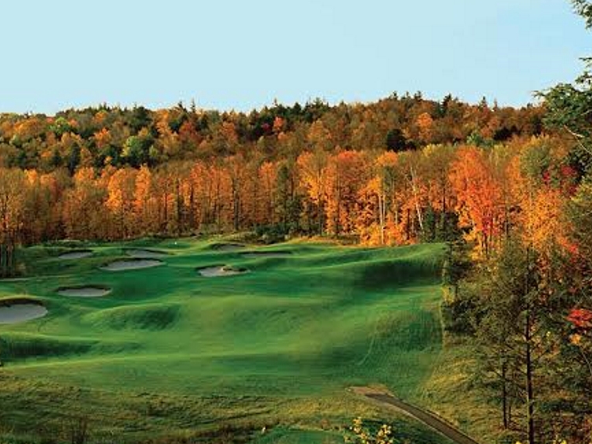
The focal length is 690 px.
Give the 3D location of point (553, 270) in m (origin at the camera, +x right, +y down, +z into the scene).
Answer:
(16.18, 3.06, 46.65)

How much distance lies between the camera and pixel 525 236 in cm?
6249

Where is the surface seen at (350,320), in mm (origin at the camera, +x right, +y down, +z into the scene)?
(4103, 7696, 55207)

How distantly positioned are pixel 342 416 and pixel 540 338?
11.3m

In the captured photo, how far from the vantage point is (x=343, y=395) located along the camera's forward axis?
4007cm

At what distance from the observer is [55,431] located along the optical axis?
102 feet

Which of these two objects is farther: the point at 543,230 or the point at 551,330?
the point at 543,230

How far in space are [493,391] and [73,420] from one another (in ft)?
78.5

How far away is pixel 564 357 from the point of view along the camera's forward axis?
3393cm

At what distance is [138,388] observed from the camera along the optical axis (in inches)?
1485

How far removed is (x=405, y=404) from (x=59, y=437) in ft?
76.8

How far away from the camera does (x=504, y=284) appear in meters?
38.2

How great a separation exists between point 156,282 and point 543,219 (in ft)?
124

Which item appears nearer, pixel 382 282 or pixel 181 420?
pixel 181 420

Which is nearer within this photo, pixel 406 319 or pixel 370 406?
pixel 370 406

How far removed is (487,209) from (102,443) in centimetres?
7009

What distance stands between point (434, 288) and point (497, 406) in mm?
24640

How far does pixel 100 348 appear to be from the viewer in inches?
1874

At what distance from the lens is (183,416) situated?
34.6 meters

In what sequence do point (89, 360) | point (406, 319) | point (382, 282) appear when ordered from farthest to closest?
1. point (382, 282)
2. point (406, 319)
3. point (89, 360)

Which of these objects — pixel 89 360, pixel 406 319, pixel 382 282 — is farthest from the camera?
pixel 382 282

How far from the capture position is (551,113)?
58.8 feet

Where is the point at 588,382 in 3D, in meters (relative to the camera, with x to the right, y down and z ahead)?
(13.19, 7.31, 33.88)
